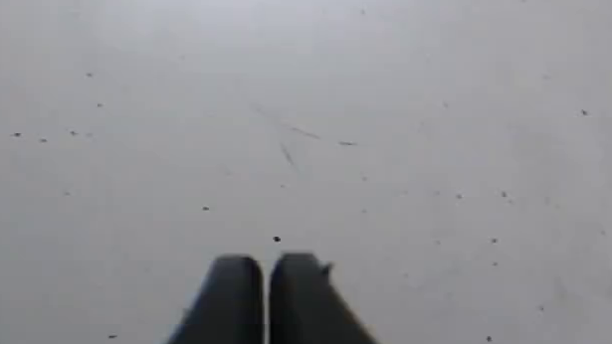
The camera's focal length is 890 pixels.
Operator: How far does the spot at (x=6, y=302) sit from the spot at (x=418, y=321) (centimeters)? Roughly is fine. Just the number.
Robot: 12
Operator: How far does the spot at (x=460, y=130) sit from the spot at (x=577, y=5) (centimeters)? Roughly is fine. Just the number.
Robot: 6
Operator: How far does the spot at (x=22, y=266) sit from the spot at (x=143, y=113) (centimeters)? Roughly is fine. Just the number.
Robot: 6
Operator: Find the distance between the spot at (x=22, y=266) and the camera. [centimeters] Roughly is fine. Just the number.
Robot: 26
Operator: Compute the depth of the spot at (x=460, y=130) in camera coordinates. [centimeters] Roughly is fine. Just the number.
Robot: 28
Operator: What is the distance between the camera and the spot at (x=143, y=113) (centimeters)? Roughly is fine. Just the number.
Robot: 27
